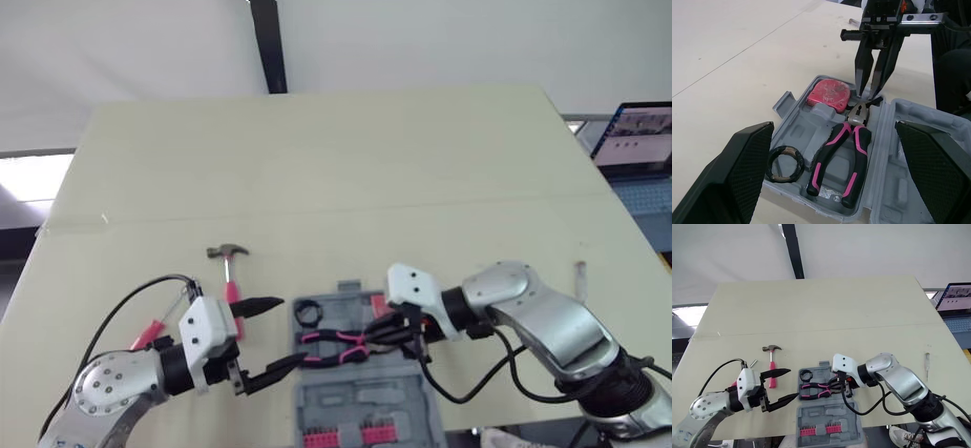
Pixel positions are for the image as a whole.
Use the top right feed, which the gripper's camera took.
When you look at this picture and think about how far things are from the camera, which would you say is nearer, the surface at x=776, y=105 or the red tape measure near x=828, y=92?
the surface at x=776, y=105

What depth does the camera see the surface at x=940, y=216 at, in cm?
6.6 cm

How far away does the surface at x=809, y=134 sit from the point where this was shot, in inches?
9.5 in

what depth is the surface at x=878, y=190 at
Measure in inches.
7.4 in

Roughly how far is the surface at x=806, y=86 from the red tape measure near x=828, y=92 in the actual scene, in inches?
2.4 in

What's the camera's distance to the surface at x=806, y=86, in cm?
32.8 cm

